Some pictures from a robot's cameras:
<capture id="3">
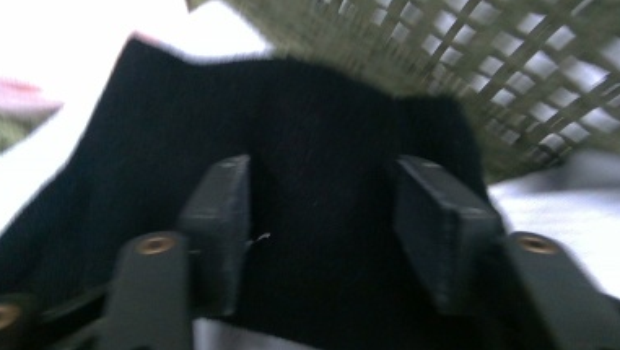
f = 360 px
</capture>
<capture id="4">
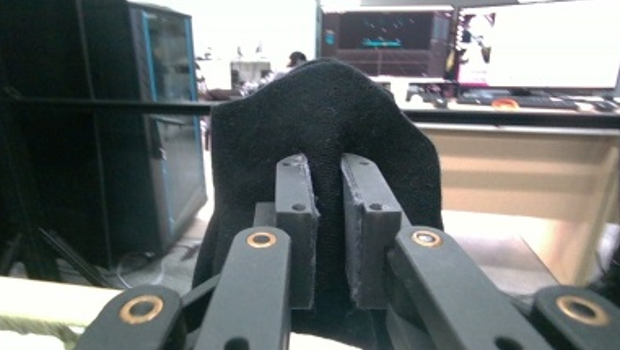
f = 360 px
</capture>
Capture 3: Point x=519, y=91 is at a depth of 11.8 cm.
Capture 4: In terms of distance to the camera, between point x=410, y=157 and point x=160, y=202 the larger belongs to point x=160, y=202.
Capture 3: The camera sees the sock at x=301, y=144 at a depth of 10.8 cm.
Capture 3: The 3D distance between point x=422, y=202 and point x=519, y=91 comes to 6.5 cm.
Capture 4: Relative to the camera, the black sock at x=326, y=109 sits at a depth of 12.2 cm.
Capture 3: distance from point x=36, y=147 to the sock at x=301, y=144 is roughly 9.1 cm
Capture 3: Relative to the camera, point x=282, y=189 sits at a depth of 10.2 cm.
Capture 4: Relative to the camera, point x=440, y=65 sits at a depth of 160.6 cm.
